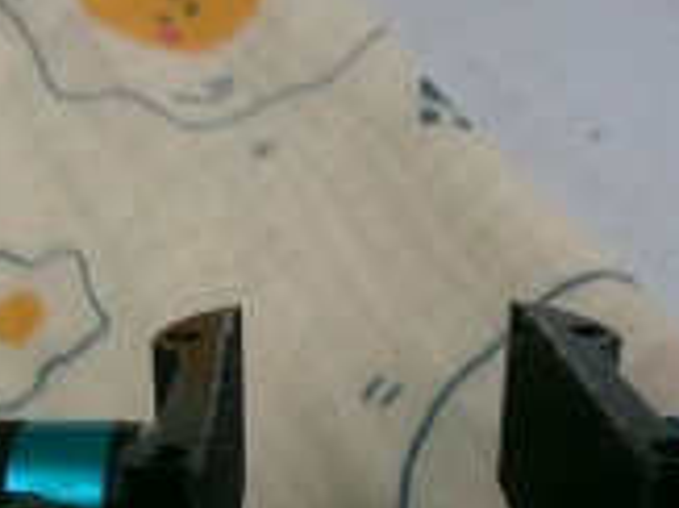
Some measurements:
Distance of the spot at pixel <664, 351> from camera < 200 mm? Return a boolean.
true

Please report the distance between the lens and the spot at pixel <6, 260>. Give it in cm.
15.3 cm, roughly.

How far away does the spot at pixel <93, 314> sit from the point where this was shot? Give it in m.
Depth: 0.144 m.

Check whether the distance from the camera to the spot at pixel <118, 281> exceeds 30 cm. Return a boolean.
false

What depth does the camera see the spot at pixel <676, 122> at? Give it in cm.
The depth is 16.1 cm.

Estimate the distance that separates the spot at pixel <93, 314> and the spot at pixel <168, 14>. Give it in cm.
Best guess: 6.6 cm.

